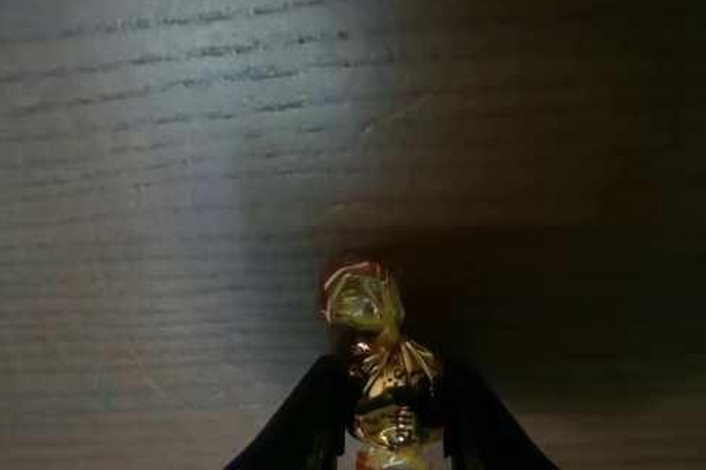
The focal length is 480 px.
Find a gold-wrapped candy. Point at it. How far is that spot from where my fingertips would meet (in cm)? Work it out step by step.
Where the fingertips would meet: pixel (405, 359), depth ≈ 9.9 cm
Gold-wrapped candy: pixel (395, 368), depth ≈ 8.1 cm
Forward = object depth − fingertip depth = 8.1 − 9.9 = -1.8 cm
Right of the fingertips ≈ -0.2 cm
Down from the fingertips ≈ -0.4 cm
Straight-line distance = √(forward² + right² + down²) = √((-1.8)² + (-0.2)² + (-0.4)²) = 1.9 cm
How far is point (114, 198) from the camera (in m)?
0.086
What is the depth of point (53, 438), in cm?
11.0
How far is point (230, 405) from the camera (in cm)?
10.6
